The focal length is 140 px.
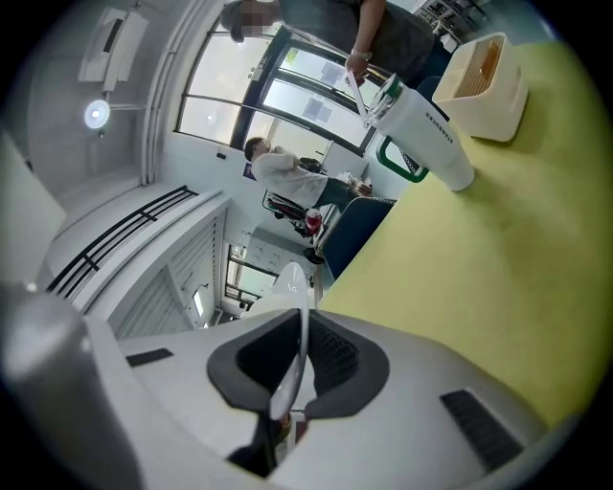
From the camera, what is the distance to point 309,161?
7.732 ft

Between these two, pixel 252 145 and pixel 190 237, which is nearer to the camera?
pixel 252 145

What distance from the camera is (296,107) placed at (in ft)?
7.524

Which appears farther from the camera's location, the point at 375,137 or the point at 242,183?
the point at 242,183

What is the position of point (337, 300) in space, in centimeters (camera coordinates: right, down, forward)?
(12.4, 22.4, 51.3)

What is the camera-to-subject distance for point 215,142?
102.46 inches

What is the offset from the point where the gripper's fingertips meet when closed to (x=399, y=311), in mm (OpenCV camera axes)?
(215, 100, 157)

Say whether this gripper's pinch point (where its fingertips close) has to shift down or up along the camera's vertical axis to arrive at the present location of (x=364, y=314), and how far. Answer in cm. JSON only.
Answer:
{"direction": "down", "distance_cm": 15.0}

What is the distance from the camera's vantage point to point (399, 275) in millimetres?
303

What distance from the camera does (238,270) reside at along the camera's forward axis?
16.184 ft

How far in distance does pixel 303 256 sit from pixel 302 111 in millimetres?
3194

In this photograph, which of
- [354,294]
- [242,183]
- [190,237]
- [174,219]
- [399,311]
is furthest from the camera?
[242,183]

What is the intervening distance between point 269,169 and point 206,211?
2.047 metres

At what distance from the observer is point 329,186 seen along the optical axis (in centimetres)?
122.7

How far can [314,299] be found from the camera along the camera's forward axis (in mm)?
2977

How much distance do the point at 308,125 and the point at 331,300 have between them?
3.215m

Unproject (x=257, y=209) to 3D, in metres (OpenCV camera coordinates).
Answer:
(-1.113, -0.759, 3.276)

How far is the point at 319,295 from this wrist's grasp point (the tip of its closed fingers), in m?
2.819

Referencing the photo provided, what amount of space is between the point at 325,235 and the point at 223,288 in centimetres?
518.4

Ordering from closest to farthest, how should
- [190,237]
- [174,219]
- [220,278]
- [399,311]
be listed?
[399,311] < [174,219] < [190,237] < [220,278]

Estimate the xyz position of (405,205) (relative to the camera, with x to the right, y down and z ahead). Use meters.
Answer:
(0.284, -0.101, 0.353)

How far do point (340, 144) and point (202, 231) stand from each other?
358.3 centimetres

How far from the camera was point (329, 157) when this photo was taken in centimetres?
236.4

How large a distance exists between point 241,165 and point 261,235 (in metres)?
1.654

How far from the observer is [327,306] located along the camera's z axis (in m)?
0.564

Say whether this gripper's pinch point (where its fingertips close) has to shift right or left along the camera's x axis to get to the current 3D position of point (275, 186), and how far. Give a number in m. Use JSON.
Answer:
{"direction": "left", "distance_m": 0.248}

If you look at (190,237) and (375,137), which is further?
(375,137)
